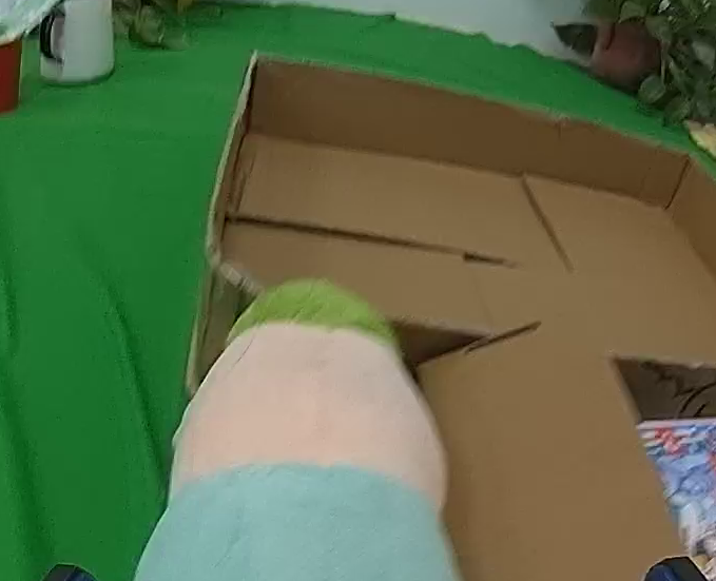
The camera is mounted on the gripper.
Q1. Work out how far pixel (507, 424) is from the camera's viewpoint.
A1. roughly 22.9 centimetres

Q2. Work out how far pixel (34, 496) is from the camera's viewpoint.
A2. roughly 24.3 centimetres

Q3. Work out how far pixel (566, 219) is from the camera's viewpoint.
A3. roughly 52.7 centimetres

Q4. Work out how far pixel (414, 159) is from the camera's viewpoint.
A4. roughly 56.6 centimetres

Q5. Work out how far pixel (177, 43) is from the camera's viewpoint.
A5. roughly 80.8 centimetres

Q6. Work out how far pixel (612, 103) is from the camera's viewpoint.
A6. roughly 95.1 centimetres

